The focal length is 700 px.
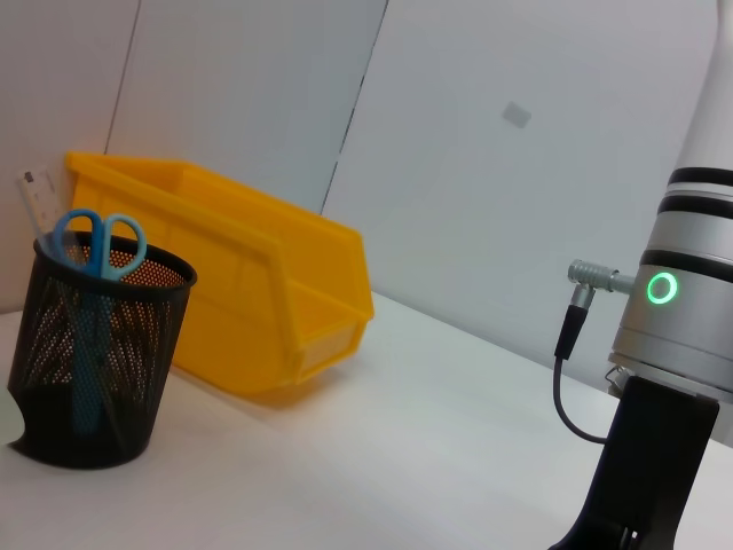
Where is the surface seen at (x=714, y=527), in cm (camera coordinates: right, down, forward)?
(27.7, 19.5, 54.9)

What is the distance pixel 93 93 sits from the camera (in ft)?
1.664

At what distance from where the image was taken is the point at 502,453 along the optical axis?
1.813ft

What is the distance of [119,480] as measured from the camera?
36.9 cm

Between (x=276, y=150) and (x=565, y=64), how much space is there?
338mm

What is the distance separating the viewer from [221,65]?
622mm

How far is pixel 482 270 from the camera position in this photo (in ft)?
2.803

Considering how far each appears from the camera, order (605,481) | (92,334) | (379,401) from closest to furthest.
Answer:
(605,481) → (92,334) → (379,401)

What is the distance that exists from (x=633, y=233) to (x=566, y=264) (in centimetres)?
8.0

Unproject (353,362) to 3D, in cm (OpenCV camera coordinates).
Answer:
(-0.5, 7.7, 63.5)

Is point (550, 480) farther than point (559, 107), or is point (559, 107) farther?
point (559, 107)

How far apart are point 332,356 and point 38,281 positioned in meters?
0.241

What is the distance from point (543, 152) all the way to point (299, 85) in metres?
0.290

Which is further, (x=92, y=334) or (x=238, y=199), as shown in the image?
(x=238, y=199)

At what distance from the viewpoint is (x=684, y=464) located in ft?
0.968

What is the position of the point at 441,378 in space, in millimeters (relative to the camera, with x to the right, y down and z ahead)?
(79, 97, 669)

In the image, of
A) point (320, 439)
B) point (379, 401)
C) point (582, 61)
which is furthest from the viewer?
point (582, 61)

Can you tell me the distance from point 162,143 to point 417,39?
1.256 feet

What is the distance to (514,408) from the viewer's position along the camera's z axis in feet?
2.153

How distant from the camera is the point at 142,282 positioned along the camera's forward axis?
16.43 inches

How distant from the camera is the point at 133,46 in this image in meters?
0.522

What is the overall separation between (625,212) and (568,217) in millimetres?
61
